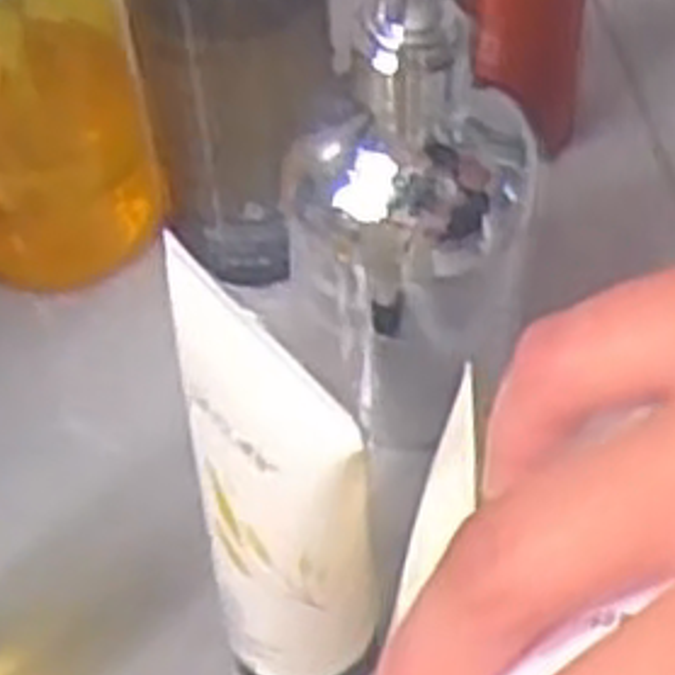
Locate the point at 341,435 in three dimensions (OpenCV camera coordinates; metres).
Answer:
(0.001, 0.020, 0.347)

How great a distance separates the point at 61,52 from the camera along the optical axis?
21.99 inches

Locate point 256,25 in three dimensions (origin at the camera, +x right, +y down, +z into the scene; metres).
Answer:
(-0.024, -0.090, 0.470)

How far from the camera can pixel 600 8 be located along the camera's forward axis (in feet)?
2.054

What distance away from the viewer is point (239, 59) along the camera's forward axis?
48.7 centimetres

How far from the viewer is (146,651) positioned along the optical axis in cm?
50.5

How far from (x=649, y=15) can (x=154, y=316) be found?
0.230 meters

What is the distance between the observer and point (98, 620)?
0.512m

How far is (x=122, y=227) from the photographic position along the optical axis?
22.39 inches

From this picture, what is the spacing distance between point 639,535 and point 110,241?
0.385 metres

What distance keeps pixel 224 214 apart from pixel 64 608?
131 mm

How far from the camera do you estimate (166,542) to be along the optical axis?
0.524 meters

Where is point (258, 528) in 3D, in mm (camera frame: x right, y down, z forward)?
(-18, 44, 392)

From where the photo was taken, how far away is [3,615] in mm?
514

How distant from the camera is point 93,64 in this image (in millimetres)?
561
